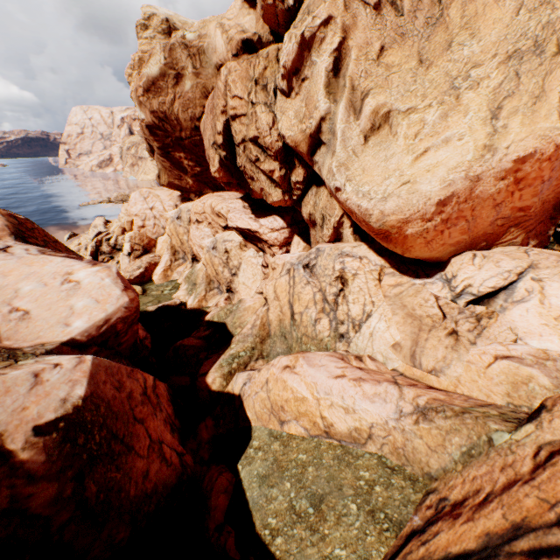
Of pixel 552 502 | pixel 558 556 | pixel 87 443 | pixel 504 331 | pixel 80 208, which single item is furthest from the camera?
pixel 80 208

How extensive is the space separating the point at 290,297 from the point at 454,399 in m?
9.25

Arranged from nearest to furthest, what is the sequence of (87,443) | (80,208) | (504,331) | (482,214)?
(87,443) < (504,331) < (482,214) < (80,208)

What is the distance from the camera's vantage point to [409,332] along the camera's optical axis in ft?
40.9

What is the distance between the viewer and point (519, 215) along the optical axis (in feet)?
42.5

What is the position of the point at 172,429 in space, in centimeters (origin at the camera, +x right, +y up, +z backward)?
(-471, -656, -1230)

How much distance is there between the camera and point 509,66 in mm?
11625

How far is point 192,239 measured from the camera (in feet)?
102

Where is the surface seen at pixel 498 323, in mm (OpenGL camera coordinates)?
(8991, -1784, -11531)

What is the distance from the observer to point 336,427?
1030cm

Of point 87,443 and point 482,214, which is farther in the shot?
point 482,214

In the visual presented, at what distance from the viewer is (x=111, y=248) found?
4209cm

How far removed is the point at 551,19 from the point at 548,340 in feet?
43.1

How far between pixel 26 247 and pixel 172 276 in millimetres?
24480

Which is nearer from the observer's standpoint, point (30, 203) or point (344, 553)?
point (344, 553)

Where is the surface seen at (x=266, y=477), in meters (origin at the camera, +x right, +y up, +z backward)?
(-0.49, -7.18, -10.20)

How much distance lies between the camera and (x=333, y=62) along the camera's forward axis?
1269 cm

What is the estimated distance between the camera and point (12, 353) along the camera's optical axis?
28.9ft

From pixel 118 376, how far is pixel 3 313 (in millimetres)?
5480

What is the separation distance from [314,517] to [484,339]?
9.21 m

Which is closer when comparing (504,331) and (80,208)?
(504,331)

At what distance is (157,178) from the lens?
3541cm

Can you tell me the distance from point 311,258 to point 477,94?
404 inches
